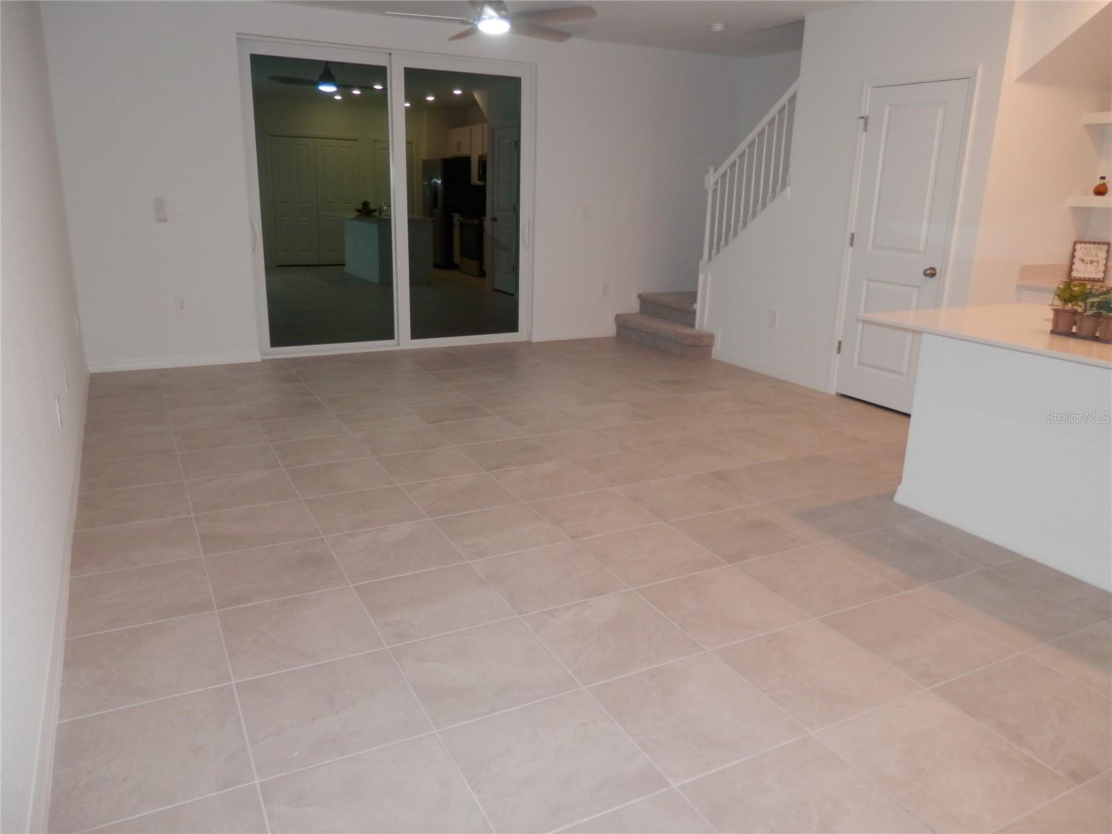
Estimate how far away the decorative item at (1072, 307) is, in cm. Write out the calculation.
Edge pixels: (1075, 280), (1058, 334)
True span ≈ 25.2 cm
Apparent span = √((1075 − 1058)² + (334 − 280)²) = 57 px
Focal length ≈ 800 px
Depth = focal length × true span ÷ apparent span = 800 × 25.2 ÷ 57 = 353.7 cm
